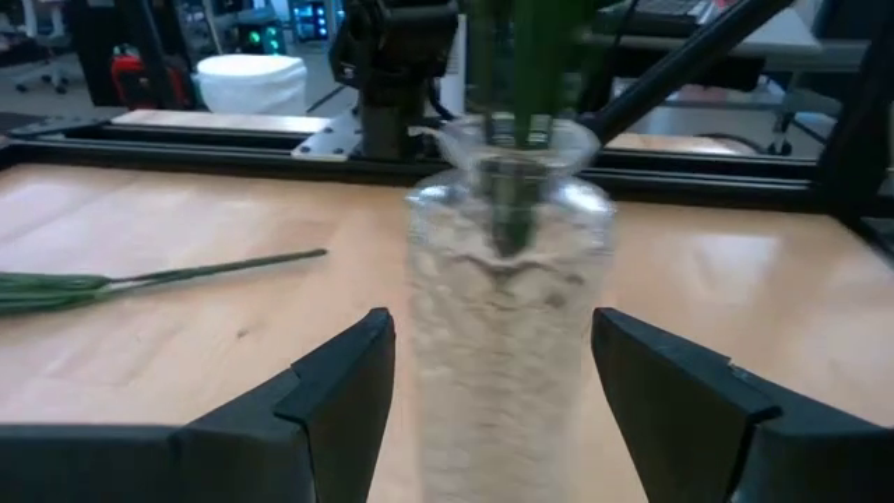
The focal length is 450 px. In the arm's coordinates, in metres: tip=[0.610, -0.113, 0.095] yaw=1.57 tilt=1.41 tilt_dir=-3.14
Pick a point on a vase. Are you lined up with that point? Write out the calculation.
Vase: at (511, 329)
Going straight down, the gripper lands at: (492, 334)
Offset right in the image ≈ 0.004 m
Offset up in the image ≈ 0.000 m
Image right, in the arm's axes = (cos(yaw), sin(yaw)) = (cos(1.57), sin(1.57)) = (0.001, 1.000)
Image up, in the arm's axes = (-sin(yaw), cos(yaw)) = (-1.000, 0.001)
Move = offset right × image right + offset up × image up = 0.004 × (0.001, 1.000) + 0.000 × (-1.000, 0.001) = (0.000, 0.004) m
New position = tip + move = (0.610, -0.113) + (0.000, 0.004) = (0.610, -0.109) m
Length of the move = √(0.000² + 0.004²) = 0.004 m
Lined up (within 0.02 m)? 0.004 < 0.02, so yes
